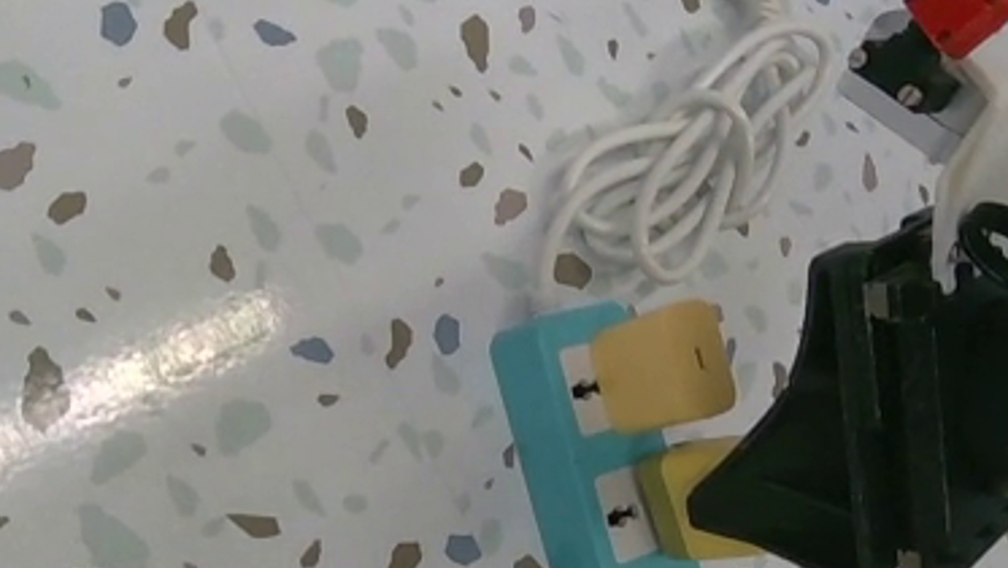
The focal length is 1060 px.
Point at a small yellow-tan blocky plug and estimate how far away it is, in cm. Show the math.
Position in the image: (660, 366)
Edges: (597, 385), (728, 352)
Span in the image = sqrt((728 - 597)**2 + (385 - 352)**2) = 135 px
True span ~ 5.0 cm
Distance from the camera = focal length * true span / span in the image = 1060 * 5.0 / 135 = 39.3 cm
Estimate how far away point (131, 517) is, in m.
0.327
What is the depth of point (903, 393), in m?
0.283
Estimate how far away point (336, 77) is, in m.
0.396
